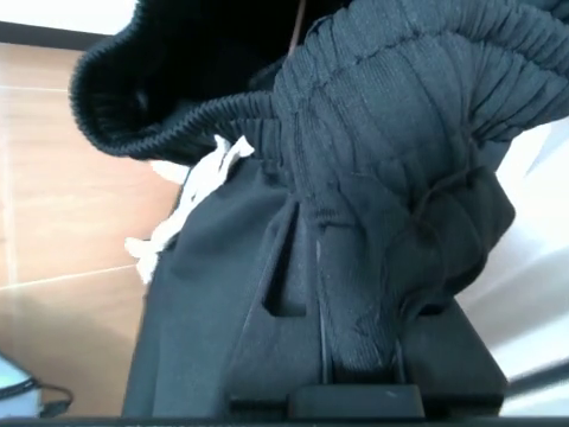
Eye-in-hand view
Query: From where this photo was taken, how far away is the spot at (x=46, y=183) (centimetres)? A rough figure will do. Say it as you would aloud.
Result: One hundred thirty-two centimetres.
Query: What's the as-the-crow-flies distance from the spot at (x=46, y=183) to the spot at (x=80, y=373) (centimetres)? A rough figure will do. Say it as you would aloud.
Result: Sixty-four centimetres.
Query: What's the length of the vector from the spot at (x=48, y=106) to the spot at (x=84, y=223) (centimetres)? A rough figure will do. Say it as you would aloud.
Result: Fifty-two centimetres.
